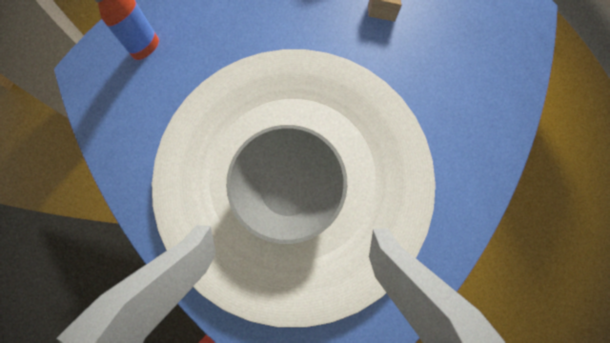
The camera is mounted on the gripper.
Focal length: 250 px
The arm brings its fingertips to the plate at (x=368, y=154) by translating the gripper 0.063 m to the right, 0.022 m up and 0.105 m forward.
In the wrist camera image, pointing straight at the block requires the gripper to move up.
The forward distance from the fingertips along the tool axis to the bottle is 0.126 m.
Along the gripper's own axes, the bowl at (x=286, y=184) is offset from the fingertips by 0.009 m to the left, 0.001 m up and 0.084 m forward.
Seen from the hand camera, aiming at the bottle calls for a shift up.
To point right at the point at (x=182, y=177), I need to shift 0.103 m to the left and 0.007 m up.
The arm's lateral step to align the jaws with the bottle is 0.190 m to the left.
The fingertips would draw even with the block after a forward move of 0.194 m.
